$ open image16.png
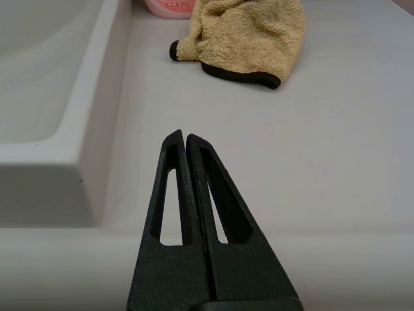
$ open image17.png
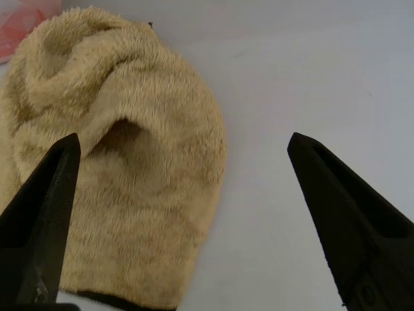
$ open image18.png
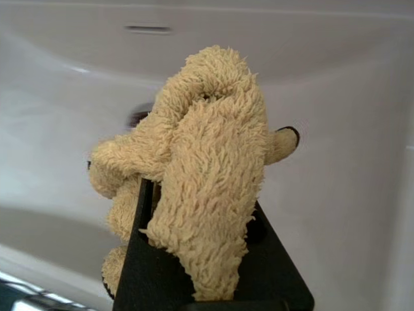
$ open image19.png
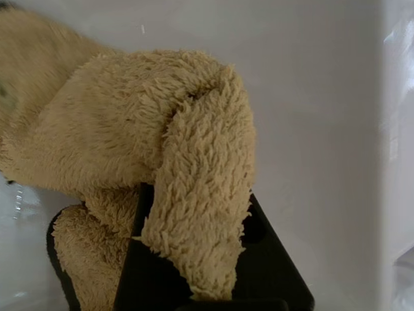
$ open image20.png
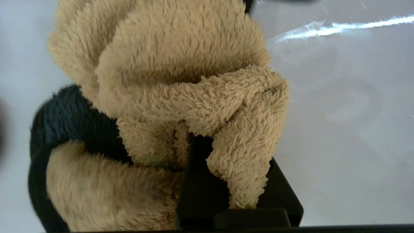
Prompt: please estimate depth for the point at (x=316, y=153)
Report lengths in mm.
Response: 134mm

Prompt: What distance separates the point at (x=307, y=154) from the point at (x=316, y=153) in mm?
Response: 6mm

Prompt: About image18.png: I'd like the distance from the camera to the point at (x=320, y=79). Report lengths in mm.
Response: 389mm

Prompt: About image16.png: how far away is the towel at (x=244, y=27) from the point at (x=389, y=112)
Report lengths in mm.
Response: 152mm

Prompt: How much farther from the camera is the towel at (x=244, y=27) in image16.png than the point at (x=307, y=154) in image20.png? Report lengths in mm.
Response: 198mm

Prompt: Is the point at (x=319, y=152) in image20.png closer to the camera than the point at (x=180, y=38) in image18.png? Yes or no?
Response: Yes

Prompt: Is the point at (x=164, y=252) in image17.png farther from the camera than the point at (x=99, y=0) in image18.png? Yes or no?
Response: No

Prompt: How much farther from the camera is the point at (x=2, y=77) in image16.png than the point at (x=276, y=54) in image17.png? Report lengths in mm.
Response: 139mm

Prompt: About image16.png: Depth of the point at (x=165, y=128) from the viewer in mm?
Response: 264mm

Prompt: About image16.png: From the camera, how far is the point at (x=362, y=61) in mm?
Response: 364mm

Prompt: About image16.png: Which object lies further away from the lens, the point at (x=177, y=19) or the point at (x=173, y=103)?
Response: The point at (x=177, y=19)

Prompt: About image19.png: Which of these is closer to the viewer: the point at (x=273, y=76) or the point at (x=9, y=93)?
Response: The point at (x=9, y=93)

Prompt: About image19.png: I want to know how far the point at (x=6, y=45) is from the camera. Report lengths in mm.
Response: 152mm

